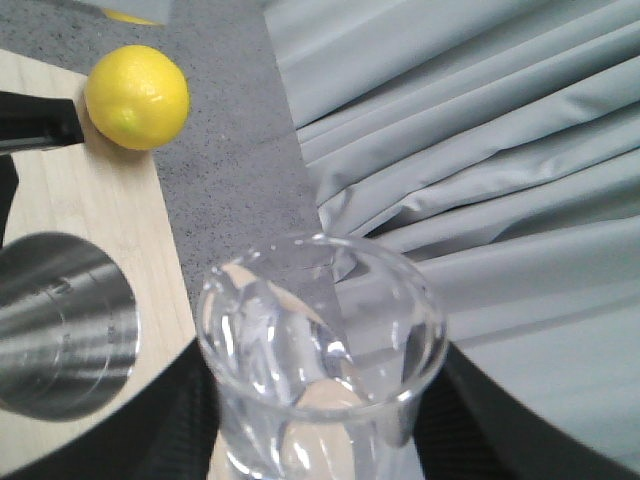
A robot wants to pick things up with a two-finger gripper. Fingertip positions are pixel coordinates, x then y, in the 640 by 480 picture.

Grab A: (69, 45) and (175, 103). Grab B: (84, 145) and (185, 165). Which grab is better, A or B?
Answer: A

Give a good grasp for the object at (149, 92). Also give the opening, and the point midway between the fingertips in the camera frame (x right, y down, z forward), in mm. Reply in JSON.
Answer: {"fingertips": [[92, 38], [171, 158]], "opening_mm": 89, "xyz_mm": [-128, -86, 334]}

